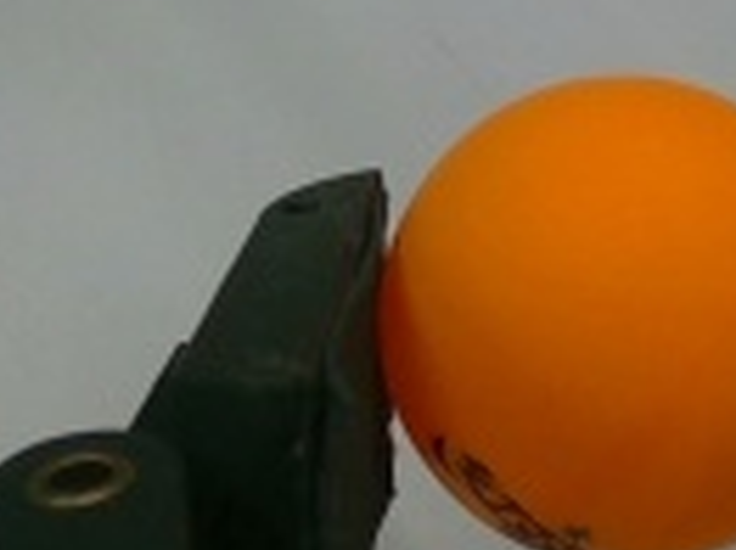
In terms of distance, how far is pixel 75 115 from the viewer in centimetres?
20.5

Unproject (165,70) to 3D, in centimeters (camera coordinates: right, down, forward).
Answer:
(-3.3, -3.5, 21.0)

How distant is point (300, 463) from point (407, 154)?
0.444ft

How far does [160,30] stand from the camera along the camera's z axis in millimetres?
215

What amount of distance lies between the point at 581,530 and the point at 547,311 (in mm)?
14

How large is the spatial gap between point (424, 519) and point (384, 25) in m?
0.090

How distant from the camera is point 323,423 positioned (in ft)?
0.227

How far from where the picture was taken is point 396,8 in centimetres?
21.7

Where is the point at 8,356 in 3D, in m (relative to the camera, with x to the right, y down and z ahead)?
(-0.050, 0.011, 0.183)

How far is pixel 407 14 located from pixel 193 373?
0.156 metres

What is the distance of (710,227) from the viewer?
73mm

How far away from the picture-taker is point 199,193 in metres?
0.197

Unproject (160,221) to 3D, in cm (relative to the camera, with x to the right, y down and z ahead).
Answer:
(-3.1, -0.9, 19.4)

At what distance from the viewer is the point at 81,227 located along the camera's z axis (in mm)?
194

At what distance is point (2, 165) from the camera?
7.90 inches

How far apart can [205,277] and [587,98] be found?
114mm

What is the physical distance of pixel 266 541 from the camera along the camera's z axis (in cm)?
7.0
